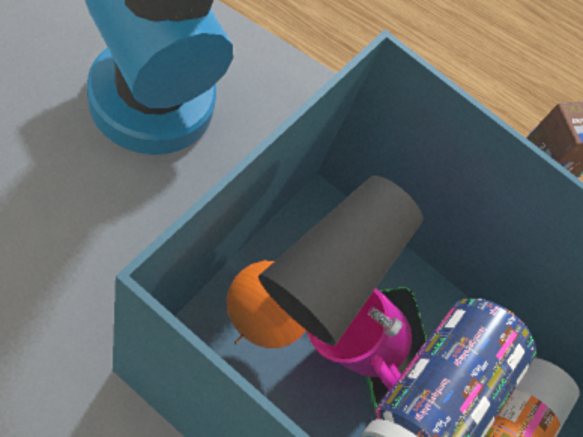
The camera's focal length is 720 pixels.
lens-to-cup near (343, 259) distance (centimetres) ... 50.2
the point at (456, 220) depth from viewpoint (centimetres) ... 67.5
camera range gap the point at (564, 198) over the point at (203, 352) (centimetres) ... 14.4
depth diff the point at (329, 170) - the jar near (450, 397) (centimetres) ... 22.8
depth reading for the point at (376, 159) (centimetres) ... 69.2
